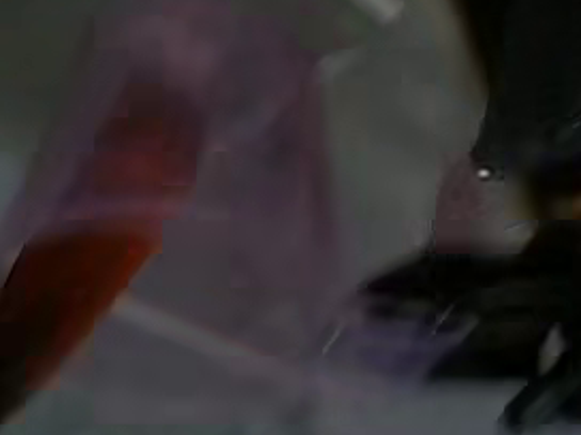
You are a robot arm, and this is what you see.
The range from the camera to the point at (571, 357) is 10.9 in.
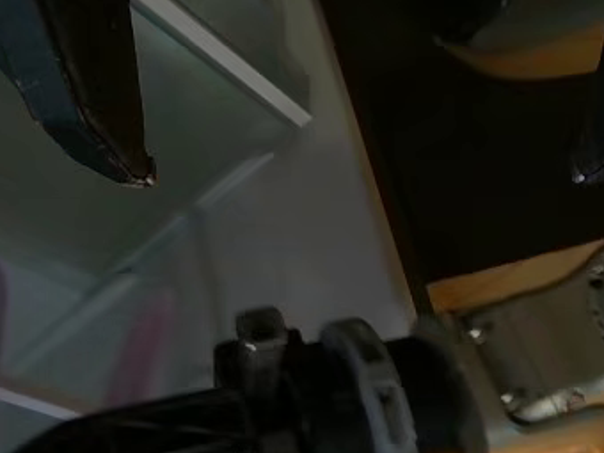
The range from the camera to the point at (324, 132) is 20.0 in.
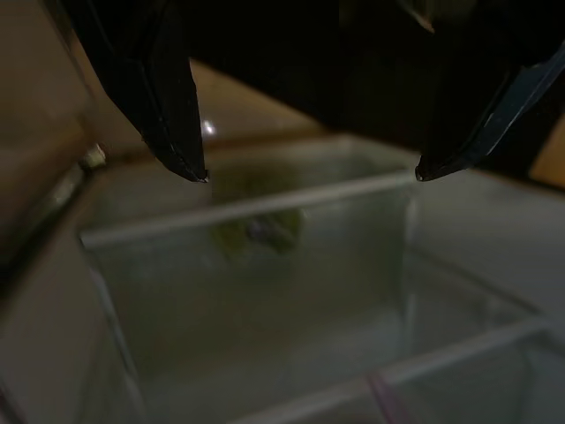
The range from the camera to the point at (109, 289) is 17.6 in.
